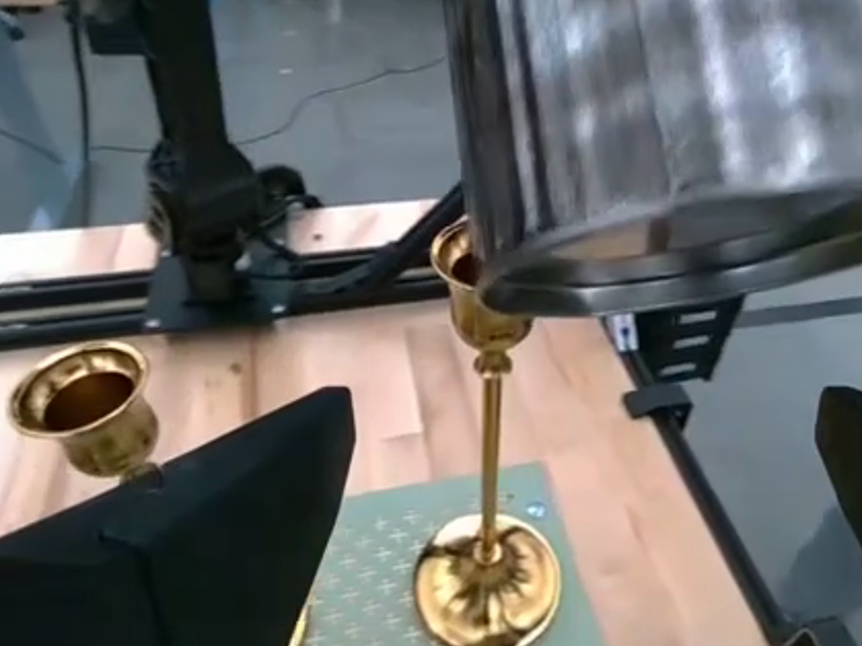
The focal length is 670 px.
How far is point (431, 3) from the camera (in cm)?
414.1
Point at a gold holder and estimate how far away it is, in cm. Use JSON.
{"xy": [81, 406], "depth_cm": 18.1}
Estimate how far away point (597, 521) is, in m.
0.509
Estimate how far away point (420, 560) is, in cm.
30.6
